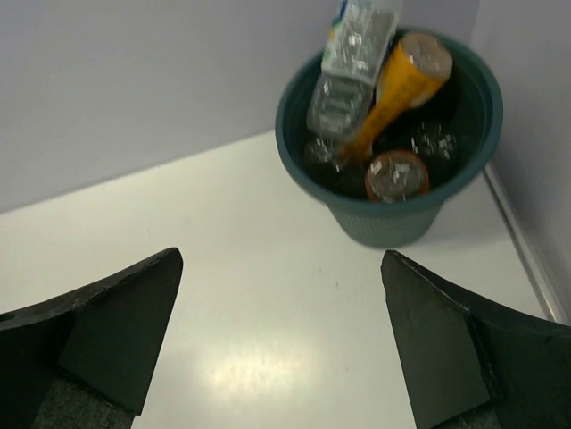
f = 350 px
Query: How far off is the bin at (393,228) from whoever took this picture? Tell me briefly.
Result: The depth of the bin at (393,228) is 17.3in.
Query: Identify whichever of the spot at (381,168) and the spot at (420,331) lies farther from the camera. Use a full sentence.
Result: Between the spot at (420,331) and the spot at (381,168), the one that lies farther from the camera is the spot at (381,168).
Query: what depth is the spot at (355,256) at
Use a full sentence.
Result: The range from the camera to the spot at (355,256) is 22.1in.
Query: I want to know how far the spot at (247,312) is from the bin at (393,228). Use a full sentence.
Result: Taking depth into account, the spot at (247,312) and the bin at (393,228) are 11.0in apart.
